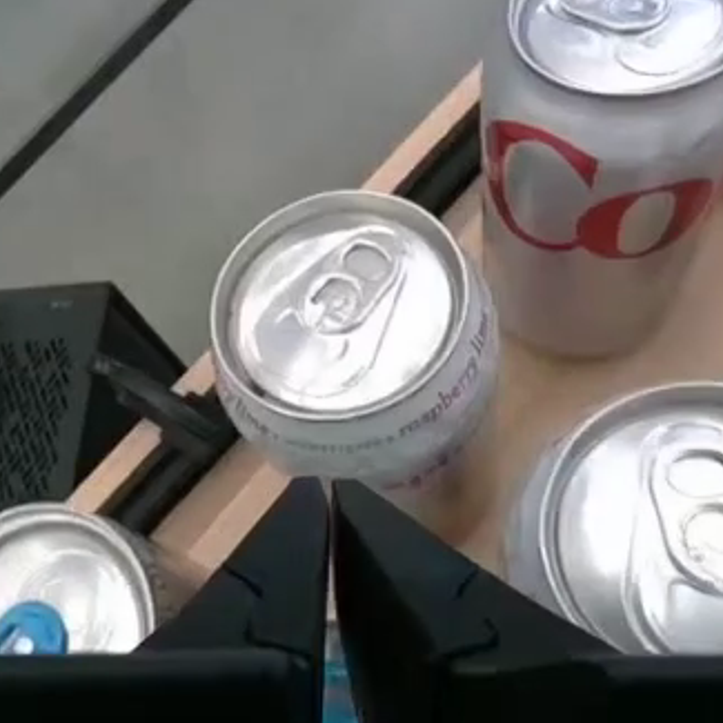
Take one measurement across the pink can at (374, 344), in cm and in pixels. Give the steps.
Real size ~ 6.2 cm
Edge pixels: (211, 296), (492, 380)
Size in pixels = sqrt((492 - 211)**2 + (380 - 296)**2) = 293 px
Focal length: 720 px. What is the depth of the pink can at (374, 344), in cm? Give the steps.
Distance = focal length * real size / size in pixels = 720 * 6.2 / 293 = 15.2 cm
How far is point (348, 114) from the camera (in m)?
1.471
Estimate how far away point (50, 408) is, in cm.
67.5
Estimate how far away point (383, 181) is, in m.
0.352
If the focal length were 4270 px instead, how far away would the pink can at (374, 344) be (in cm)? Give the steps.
Distance = focal length * real size / size in pixels = 4270 * 6.2 / 293 = 90.4 cm
